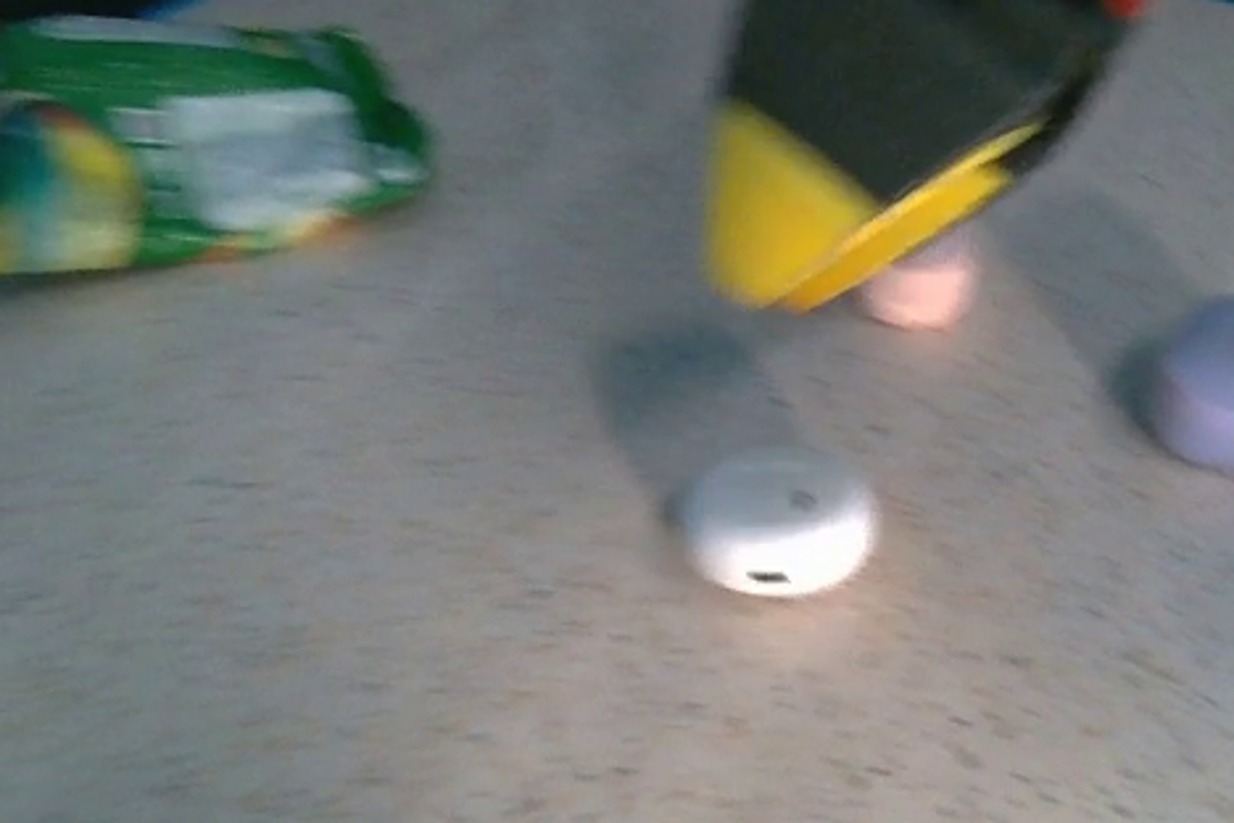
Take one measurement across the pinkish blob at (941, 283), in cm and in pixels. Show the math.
Real size: about 3.6 cm
Endpoints: (876, 320), (977, 263)
Apparent size = sqrt((977 - 876)^2 + (320 - 263)^2) = 116 px
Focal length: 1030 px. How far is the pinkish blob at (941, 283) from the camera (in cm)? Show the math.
Depth = focal length * real size / apparent size = 1030 * 3.6 / 116 = 32.0 cm
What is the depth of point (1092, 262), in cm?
36.6
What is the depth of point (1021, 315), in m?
0.344
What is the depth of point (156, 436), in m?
0.298
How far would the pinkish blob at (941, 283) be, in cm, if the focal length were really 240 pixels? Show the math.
Depth = focal length * real size / apparent size = 240 * 3.6 / 116 = 7.4 cm
